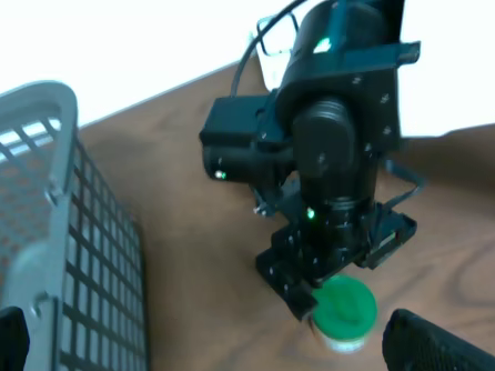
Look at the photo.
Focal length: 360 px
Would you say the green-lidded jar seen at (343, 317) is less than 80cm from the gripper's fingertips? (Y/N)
Y
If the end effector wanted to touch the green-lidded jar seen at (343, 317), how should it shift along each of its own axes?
14.2cm right, 20.0cm down, 21.1cm forward
